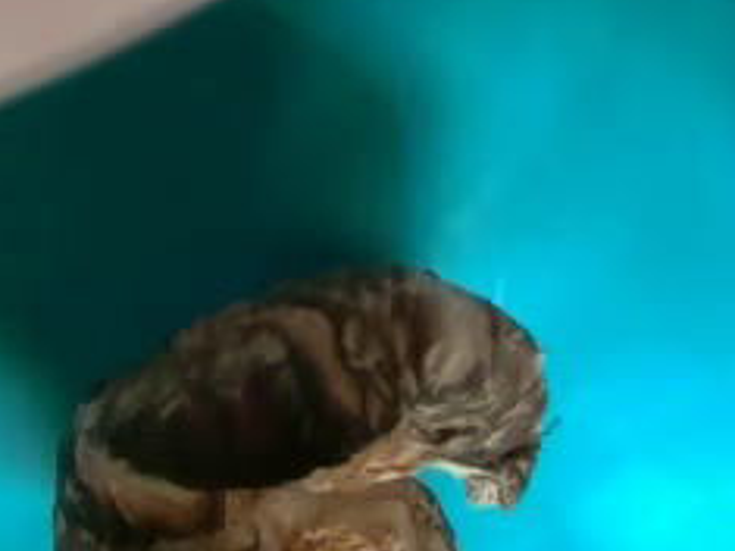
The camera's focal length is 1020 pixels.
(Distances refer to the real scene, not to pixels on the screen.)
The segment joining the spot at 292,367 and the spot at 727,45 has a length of 5 centimetres.
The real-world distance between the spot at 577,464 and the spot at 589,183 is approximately 4 centimetres.
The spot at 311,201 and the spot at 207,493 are 3 centimetres apart.
